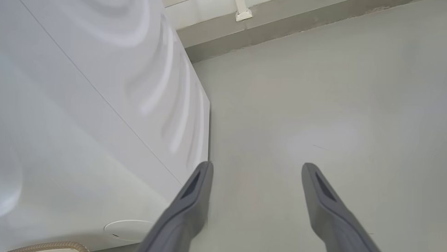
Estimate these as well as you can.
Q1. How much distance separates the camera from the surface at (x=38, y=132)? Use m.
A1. 0.25

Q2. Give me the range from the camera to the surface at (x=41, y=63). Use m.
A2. 0.22

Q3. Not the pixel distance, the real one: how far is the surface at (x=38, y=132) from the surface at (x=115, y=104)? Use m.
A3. 0.08

